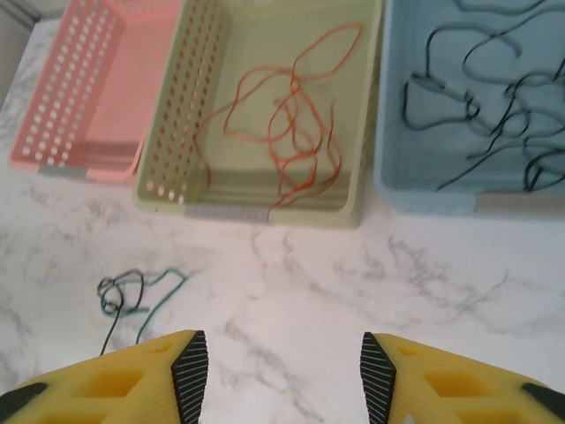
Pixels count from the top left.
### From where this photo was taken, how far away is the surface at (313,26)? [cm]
The surface at (313,26) sits about 40.1 cm away.

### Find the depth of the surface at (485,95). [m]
Roughly 0.311 m.

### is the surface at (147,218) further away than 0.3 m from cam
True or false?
True

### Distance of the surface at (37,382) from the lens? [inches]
Approximately 2.6 in.

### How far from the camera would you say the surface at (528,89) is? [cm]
It's 29.8 cm away.

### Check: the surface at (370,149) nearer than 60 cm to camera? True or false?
True

